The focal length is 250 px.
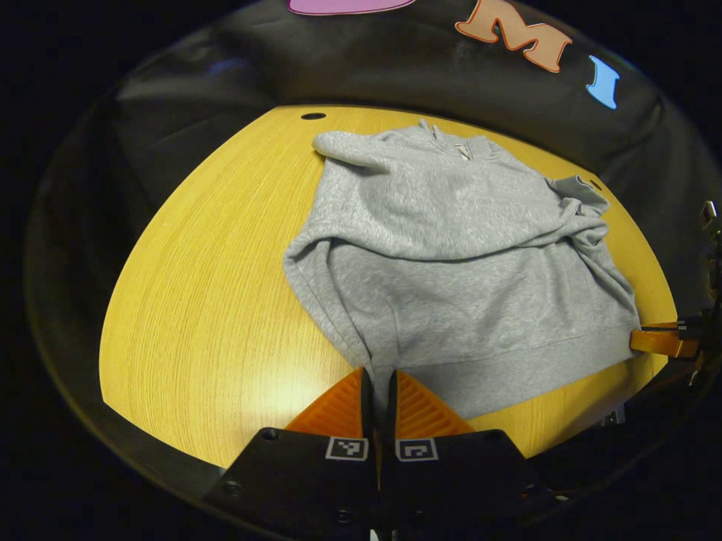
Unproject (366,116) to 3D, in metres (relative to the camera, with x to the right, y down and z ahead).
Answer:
(0.003, -0.362, 0.404)

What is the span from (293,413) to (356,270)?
12.8 centimetres

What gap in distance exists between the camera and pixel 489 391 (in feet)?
0.44

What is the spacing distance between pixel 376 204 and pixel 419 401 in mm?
177

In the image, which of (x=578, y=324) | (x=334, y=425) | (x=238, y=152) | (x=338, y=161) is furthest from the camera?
(x=238, y=152)

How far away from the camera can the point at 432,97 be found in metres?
0.39

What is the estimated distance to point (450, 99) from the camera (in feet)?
1.28

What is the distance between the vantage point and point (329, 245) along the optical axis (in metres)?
0.19

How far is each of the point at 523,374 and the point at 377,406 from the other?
117mm

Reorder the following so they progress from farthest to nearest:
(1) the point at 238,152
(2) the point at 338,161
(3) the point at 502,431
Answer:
(1) the point at 238,152 > (2) the point at 338,161 > (3) the point at 502,431

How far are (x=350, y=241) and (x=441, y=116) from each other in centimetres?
50.3

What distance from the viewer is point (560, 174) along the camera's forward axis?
1.241 feet

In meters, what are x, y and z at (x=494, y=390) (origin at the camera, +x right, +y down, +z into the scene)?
(0.094, 0.099, 0.133)

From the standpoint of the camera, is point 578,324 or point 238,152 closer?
point 578,324

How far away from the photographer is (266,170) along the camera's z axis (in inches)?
10.76

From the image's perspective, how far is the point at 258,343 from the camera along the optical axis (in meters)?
0.16

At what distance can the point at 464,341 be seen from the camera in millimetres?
153

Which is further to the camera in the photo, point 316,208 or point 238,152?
point 238,152

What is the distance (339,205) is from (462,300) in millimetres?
143

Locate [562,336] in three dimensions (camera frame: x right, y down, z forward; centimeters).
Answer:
(18.1, 6.9, 15.4)

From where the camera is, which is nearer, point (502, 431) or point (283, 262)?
point (502, 431)

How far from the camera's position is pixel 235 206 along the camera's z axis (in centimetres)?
23.4

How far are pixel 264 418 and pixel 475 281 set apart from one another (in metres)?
0.20
